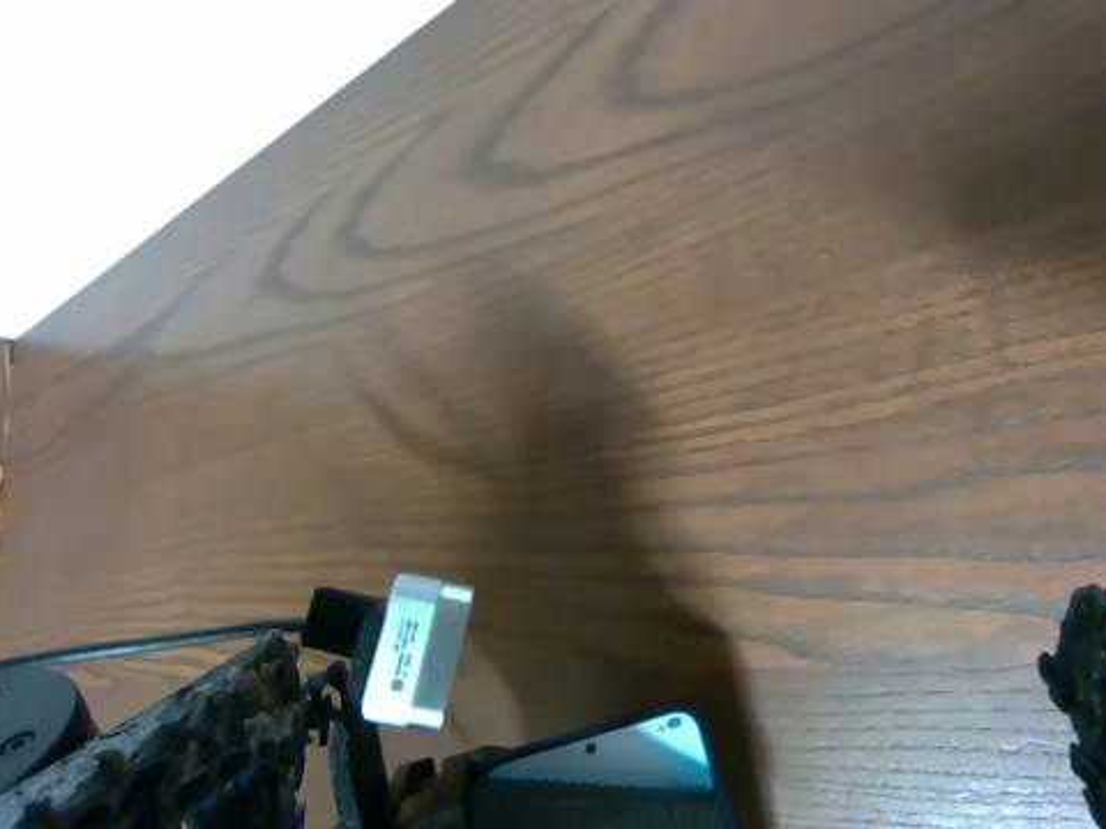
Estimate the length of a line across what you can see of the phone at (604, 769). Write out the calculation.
Physical size ~ 7.5 cm
Opposite edges: (485, 769), (715, 769)
Apparent size = 715 - 485 = 230 px
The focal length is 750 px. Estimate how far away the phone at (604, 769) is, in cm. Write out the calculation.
Depth = focal length * physical size / apparent size = 750 * 7.5 / 230 = 24.5 cm
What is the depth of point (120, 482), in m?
0.587
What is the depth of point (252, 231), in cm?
50.9
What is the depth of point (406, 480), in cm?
38.3
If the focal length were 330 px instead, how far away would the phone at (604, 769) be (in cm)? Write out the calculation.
Depth = focal length * physical size / apparent size = 330 * 7.5 / 230 = 10.8 cm
